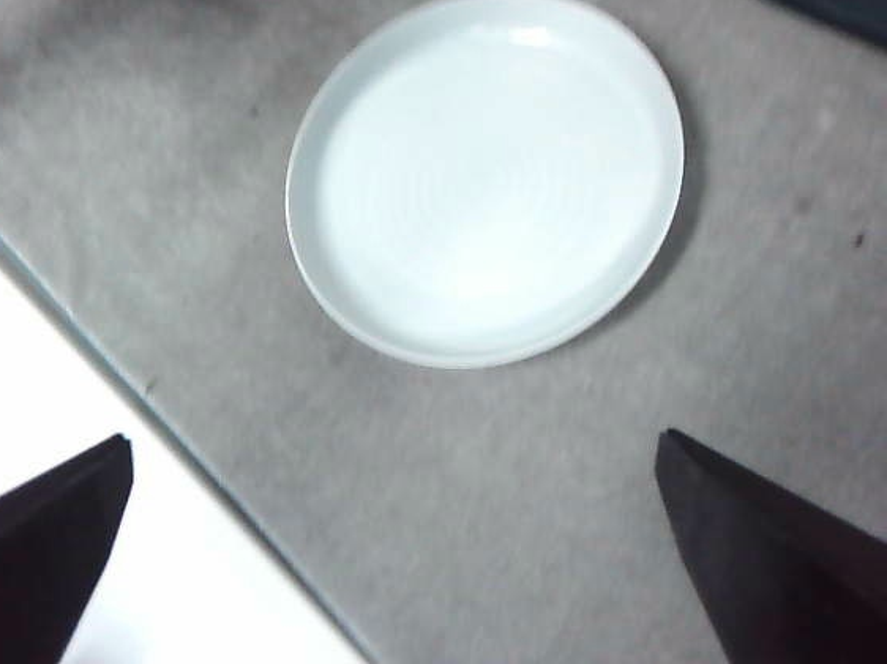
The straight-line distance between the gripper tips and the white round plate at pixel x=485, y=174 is 238 mm.
